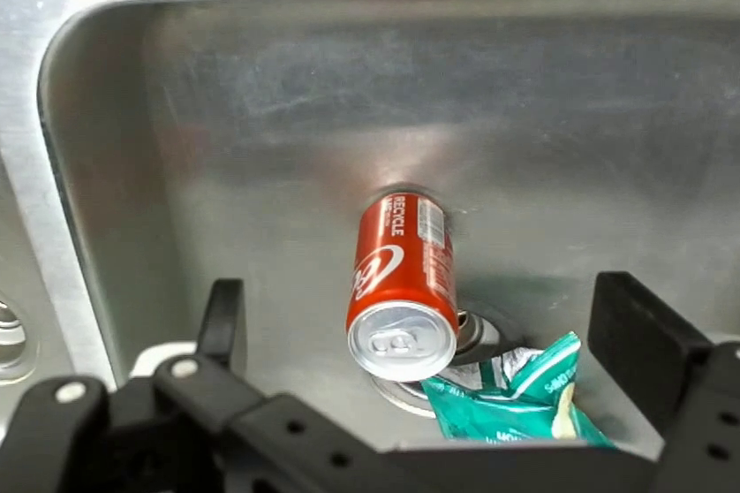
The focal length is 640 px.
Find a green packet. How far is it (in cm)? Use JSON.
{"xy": [516, 408], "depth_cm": 40.0}
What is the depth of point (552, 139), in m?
0.360
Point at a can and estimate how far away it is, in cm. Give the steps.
Pixel: (402, 326)
Edges: (352, 286), (454, 286)
Span in the image = 454 − 352 = 102 px
Physical span ≈ 5.2 cm
Distance = focal length × physical span / span in the image = 640 × 5.2 / 102 = 32.6 cm
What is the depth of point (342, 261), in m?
0.427
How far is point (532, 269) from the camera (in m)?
0.409
